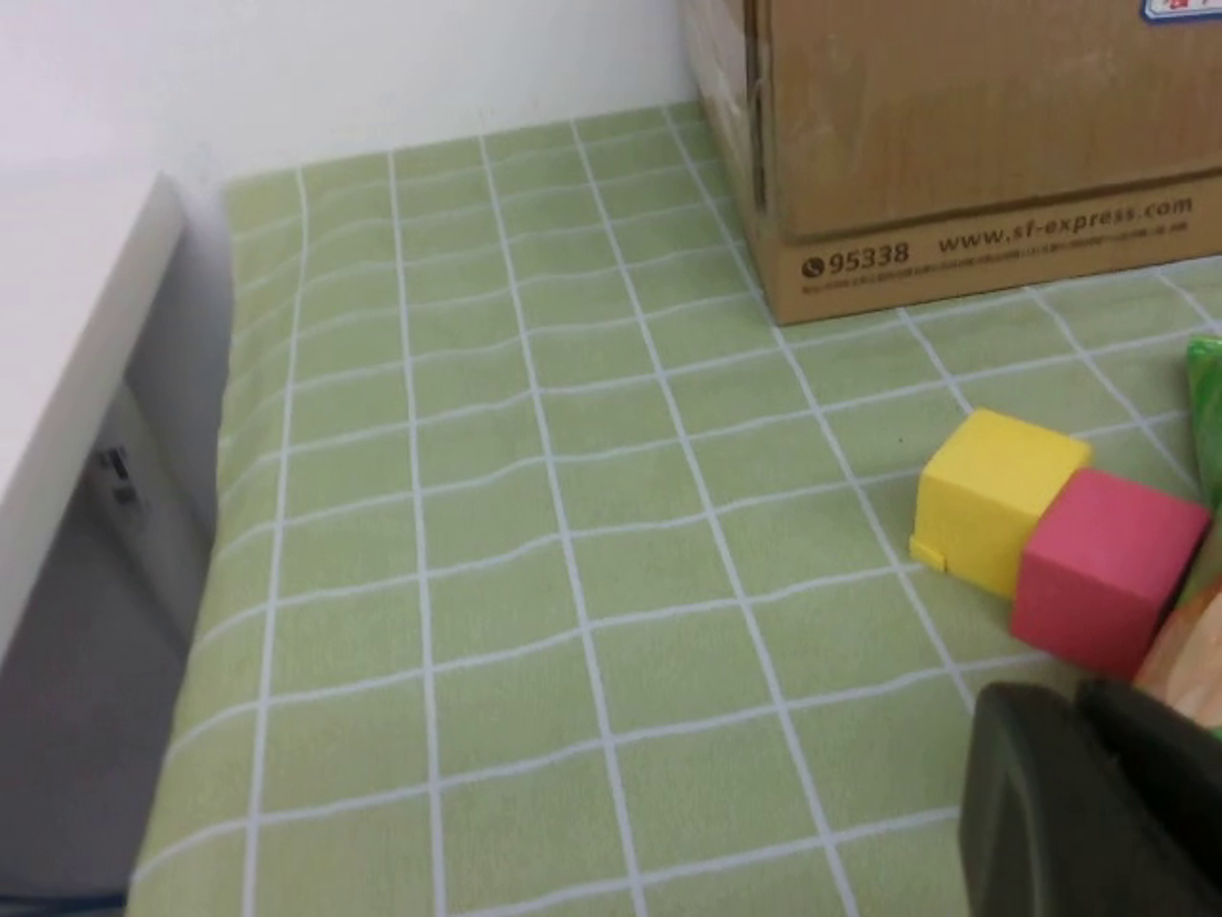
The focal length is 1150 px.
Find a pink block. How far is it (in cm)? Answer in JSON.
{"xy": [1110, 553], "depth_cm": 30.4}
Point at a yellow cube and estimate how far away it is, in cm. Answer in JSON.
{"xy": [999, 472], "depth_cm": 33.3}
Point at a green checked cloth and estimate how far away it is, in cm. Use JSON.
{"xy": [569, 631], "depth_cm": 35.7}
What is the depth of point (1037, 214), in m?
0.438
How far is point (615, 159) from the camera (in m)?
0.596
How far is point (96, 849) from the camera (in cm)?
109.5
